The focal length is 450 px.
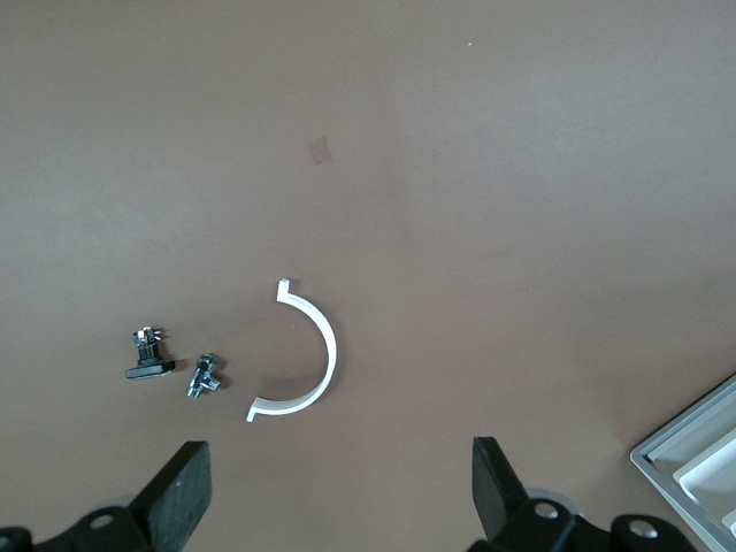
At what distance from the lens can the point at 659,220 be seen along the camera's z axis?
53.8 centimetres

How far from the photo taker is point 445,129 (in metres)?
0.530

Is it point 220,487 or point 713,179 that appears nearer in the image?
point 713,179

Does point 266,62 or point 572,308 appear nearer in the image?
point 266,62

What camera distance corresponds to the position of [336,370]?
58.7cm

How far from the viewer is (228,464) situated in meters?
0.616

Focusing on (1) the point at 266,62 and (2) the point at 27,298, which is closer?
(1) the point at 266,62

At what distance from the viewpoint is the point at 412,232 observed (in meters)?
0.553

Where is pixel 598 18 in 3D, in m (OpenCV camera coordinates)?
(0.259, -0.299, 0.503)

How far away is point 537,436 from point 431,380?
163 mm

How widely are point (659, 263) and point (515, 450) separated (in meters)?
0.301

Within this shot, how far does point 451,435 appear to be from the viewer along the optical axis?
0.597m

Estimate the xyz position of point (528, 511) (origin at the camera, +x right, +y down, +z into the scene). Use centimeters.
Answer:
(3.7, 5.5, 10.5)

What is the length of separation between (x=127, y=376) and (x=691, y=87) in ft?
2.540

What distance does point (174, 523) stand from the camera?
0.124 m

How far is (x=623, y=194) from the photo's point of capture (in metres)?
0.535

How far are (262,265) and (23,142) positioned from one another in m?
0.334

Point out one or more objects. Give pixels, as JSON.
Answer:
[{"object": "white half-ring", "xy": [331, 355]}]
